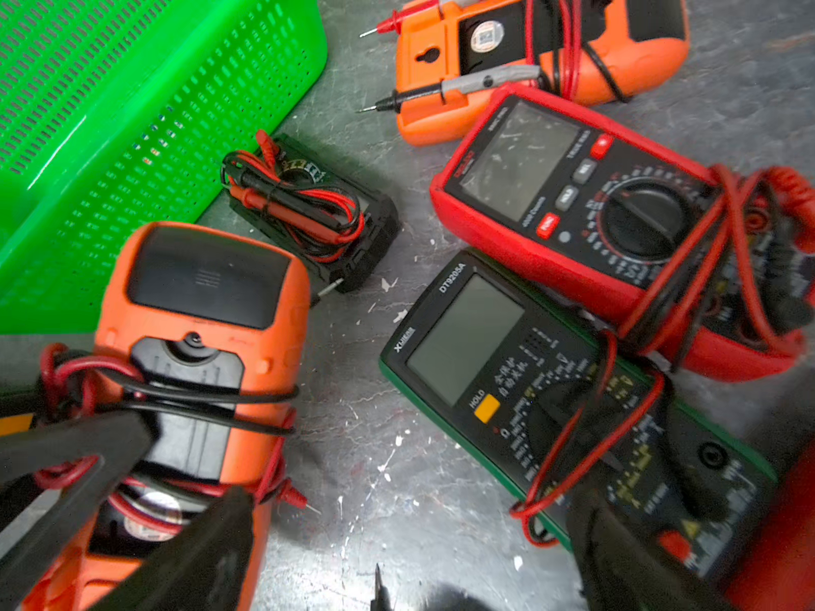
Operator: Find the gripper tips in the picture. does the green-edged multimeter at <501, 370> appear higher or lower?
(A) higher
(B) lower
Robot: A
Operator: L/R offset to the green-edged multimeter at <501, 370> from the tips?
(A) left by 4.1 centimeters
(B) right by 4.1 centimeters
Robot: B
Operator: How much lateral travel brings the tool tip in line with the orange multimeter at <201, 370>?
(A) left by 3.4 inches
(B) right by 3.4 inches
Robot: A
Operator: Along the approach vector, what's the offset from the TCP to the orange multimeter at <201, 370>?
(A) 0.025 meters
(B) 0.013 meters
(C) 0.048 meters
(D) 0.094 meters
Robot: C
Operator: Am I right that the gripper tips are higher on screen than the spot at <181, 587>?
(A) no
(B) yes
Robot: B
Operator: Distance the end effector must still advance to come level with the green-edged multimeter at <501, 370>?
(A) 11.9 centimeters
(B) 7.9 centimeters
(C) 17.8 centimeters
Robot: B
